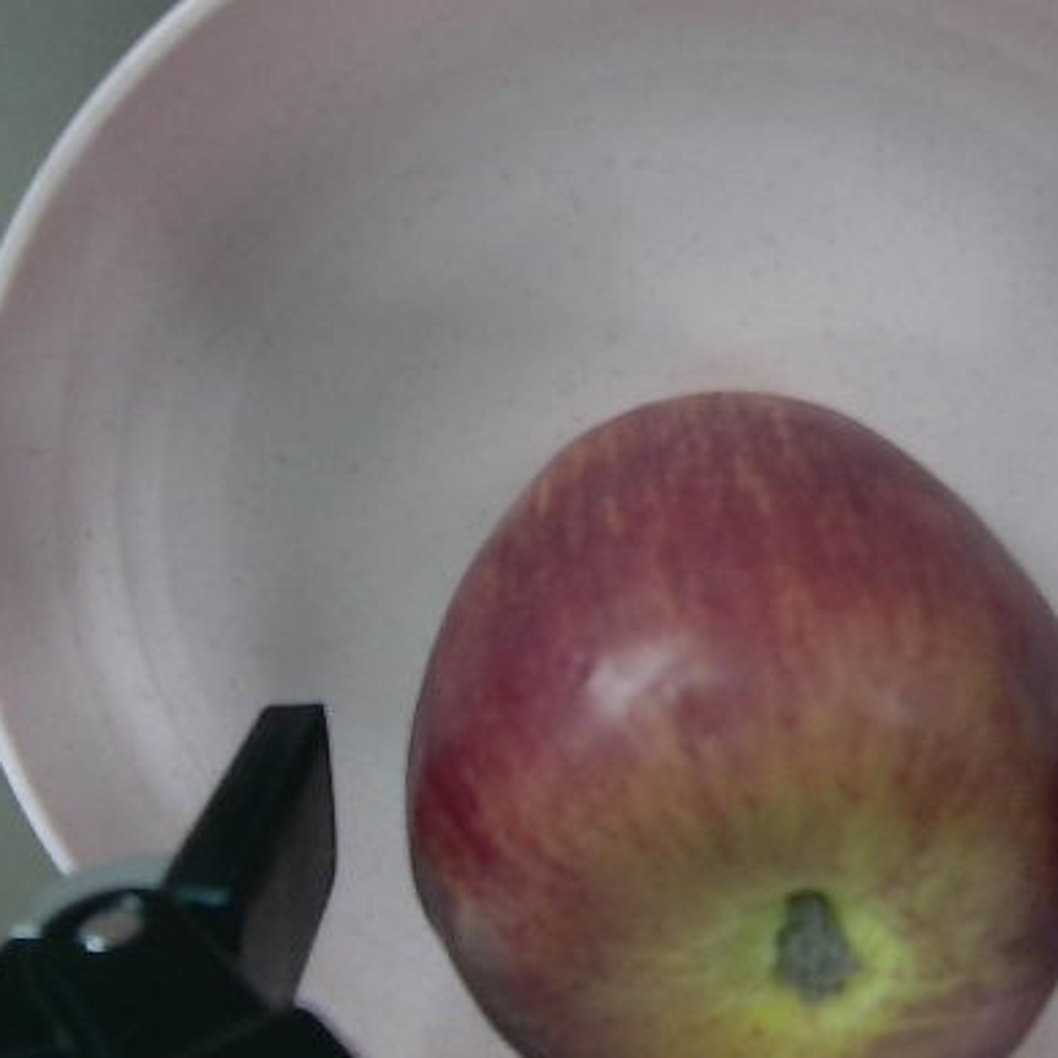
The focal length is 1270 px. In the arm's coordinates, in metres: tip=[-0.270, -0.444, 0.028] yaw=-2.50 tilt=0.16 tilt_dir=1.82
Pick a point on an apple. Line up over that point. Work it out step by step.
Apple: at (749, 749)
Spot straight below the gripper: (709, 738)
Error right in the image ≈ 0.004 m
Error up in the image ≈ 0.027 m
Image right, in the arm's axes = (cos(yaw), sin(yaw)) = (cos(-2.50), sin(-2.50)) = (-0.801, -0.598)
Image up, in the arm's axes = (-sin(yaw), cos(yaw)) = (0.598, -0.801)
Move = error right * image right + error up * image up = 0.004 * (-0.801, -0.598) + 0.027 * (0.598, -0.801) = (0.013, -0.024) m
New position = tip + move = (-0.270, -0.444) + (0.013, -0.024) = (-0.257, -0.468) m
Distance to move = sqrt(0.013^2 + (-0.024)^2) = 0.027 m
Already lined up (within 0.02 m)? 0.027 >= 0.02, so no
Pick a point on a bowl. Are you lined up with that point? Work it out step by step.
Bowl: at (888, 115)
Spot straight below the gripper: (709, 738)
Error right in the image ≈ 0.021 m
Error up in the image ≈ 0.074 m
Image right, in the arm's axes = (cos(yaw), sin(yaw)) = (cos(-2.50), sin(-2.50)) = (-0.801, -0.598)
Image up, in the arm's axes = (-sin(yaw), cos(yaw)) = (0.598, -0.801)
Move = error right * image right + error up * image up = 0.021 * (-0.801, -0.598) + 0.074 * (0.598, -0.801) = (0.027, -0.072) m
New position = tip + move = (-0.270, -0.444) + (0.027, -0.072) = (-0.243, -0.516) m
Distance to move = sqrt(0.027^2 + (-0.072)^2) = 0.077 m
Lined up (within 0.02 m)? 0.077 >= 0.02, so no
